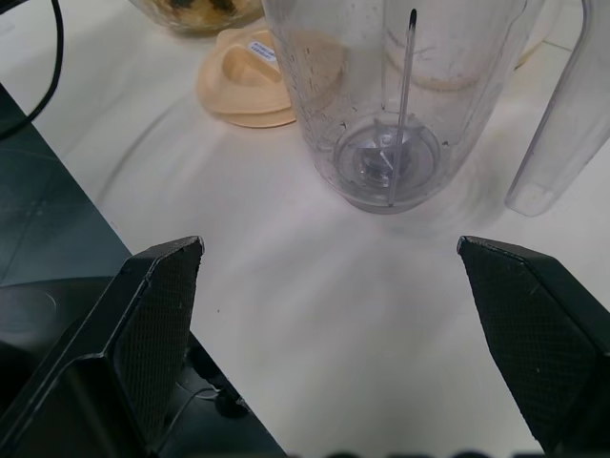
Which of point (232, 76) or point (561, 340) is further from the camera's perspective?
point (232, 76)

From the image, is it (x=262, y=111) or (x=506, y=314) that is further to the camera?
(x=262, y=111)

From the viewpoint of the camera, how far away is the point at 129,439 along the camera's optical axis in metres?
0.06

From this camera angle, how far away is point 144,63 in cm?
37.9

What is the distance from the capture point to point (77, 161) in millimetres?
323

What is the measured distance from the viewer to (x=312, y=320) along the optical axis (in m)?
0.22

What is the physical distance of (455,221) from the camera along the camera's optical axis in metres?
0.23

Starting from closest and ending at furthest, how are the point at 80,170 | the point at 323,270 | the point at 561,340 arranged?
1. the point at 561,340
2. the point at 323,270
3. the point at 80,170

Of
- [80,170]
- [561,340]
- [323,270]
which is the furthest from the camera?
[80,170]

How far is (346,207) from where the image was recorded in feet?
0.83

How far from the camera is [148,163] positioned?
12.08 inches

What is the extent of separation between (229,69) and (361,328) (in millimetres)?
236

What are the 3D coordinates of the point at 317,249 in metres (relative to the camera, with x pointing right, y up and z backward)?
(0.011, -0.013, -0.239)

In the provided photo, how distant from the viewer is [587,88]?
120 mm

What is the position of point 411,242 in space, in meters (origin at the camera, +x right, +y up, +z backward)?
(0.068, -0.008, -0.232)

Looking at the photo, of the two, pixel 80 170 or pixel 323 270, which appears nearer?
pixel 323 270

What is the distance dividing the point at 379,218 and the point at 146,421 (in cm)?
20.1

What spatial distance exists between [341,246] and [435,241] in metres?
0.06

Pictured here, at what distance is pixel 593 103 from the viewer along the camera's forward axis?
12.1 centimetres

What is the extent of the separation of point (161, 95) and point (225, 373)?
0.860ft

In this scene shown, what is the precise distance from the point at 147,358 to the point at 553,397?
0.07 m

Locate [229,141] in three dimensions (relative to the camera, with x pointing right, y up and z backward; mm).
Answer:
(-58, 71, -303)

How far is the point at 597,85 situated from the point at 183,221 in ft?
0.78
